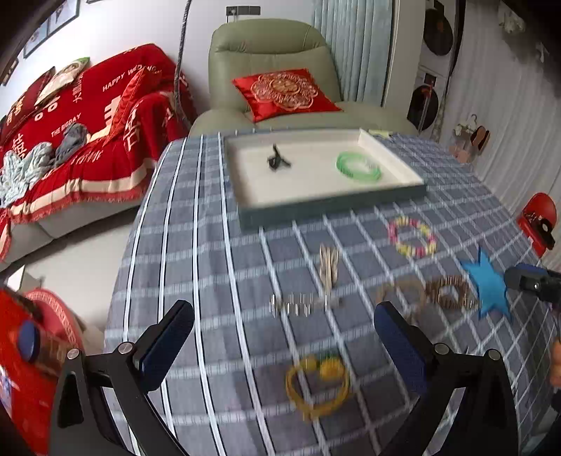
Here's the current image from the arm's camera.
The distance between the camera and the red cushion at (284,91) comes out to 79.9 centimeters.
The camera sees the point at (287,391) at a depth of 13.7 centimeters.
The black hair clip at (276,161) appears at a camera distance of 31.2 centimeters.
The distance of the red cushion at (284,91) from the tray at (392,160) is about 71.5 centimeters.
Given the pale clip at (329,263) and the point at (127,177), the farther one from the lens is the point at (127,177).
